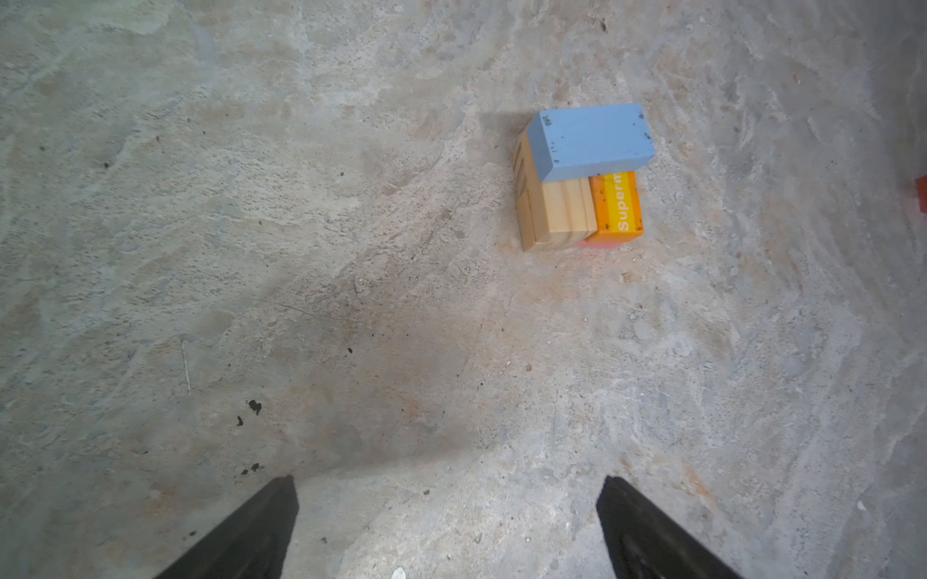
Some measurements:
The z-distance from the camera to the orange block at pixel <616, 199> is 7.0 inches.
Straight-line distance, the blue block at pixel <587, 141> to the orange block at pixel <616, 199>: 1.4 inches.
The span of the blue block at pixel <587, 141> along its longest direction is 2.5 inches.
